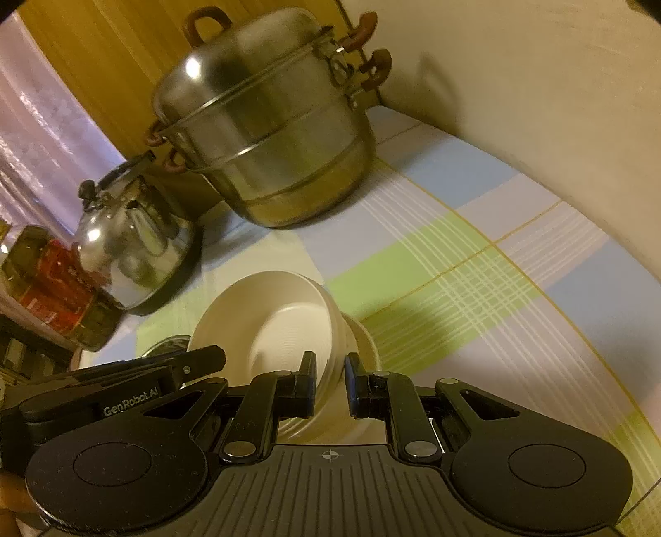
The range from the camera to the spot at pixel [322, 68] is 11.4 in.
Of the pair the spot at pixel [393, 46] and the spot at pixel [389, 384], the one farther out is the spot at pixel [393, 46].
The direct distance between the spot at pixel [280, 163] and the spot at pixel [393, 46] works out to 12.3 in.
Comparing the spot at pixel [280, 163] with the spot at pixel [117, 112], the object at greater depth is the spot at pixel [117, 112].
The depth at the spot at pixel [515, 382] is 8.3 in.
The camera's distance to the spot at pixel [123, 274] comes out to 16.9 in.
